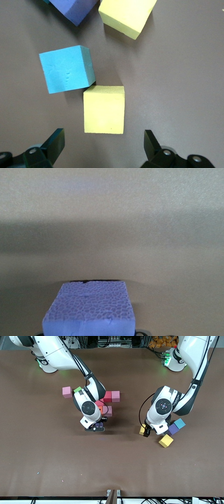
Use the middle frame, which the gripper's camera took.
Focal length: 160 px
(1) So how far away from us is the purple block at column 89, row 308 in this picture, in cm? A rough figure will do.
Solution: 11 cm
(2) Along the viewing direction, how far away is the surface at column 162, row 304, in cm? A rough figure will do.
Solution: 17 cm
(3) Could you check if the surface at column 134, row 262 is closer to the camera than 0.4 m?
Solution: yes
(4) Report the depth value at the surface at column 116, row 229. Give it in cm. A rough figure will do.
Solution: 15 cm
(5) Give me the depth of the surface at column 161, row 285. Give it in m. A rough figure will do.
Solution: 0.16 m
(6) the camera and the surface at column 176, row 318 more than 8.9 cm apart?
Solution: yes
